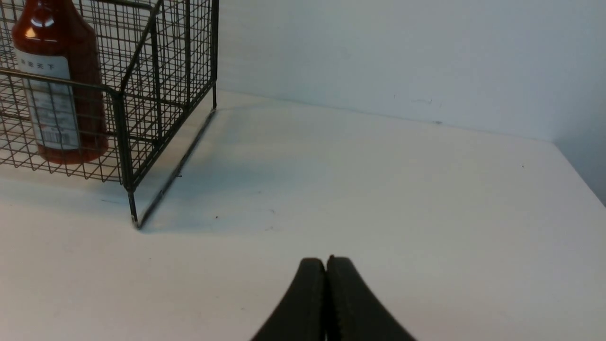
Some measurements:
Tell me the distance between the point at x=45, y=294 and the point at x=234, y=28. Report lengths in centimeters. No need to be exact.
37
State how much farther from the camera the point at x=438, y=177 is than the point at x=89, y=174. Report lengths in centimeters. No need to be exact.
9
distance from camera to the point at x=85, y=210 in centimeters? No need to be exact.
34
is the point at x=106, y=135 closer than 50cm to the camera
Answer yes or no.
yes
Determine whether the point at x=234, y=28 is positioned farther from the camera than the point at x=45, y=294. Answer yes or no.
yes
